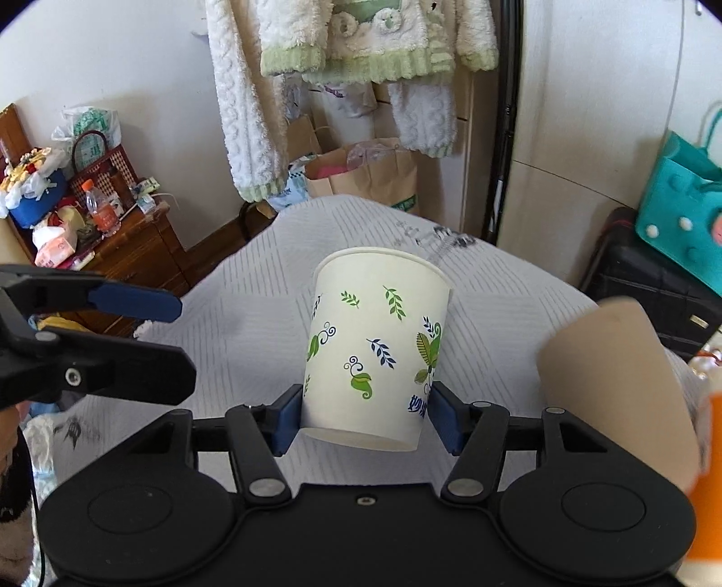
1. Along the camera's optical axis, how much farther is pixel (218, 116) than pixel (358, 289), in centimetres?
91.9 cm.
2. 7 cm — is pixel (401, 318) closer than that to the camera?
No.
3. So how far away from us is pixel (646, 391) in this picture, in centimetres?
10.7 cm.
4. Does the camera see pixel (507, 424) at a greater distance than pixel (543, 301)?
No.
